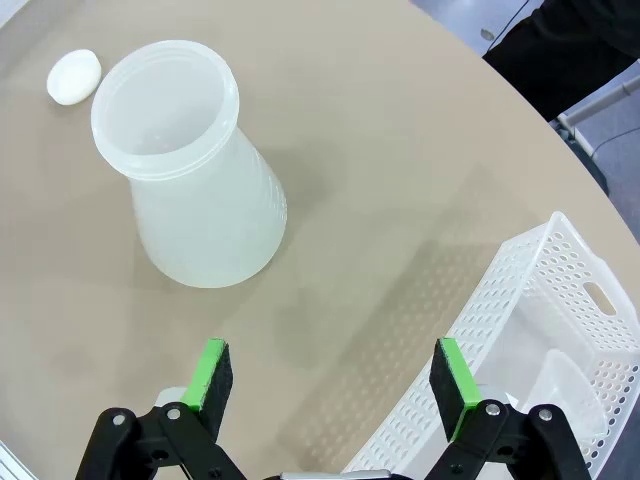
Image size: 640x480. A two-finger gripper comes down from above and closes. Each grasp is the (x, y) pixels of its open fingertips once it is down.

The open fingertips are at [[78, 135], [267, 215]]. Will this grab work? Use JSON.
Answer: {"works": true}

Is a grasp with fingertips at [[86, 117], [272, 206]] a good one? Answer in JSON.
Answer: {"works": true}

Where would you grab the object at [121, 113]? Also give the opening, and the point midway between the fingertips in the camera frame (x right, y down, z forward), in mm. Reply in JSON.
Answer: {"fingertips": [[92, 199], [278, 179]], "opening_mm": 72, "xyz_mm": [-52, -20, 124]}

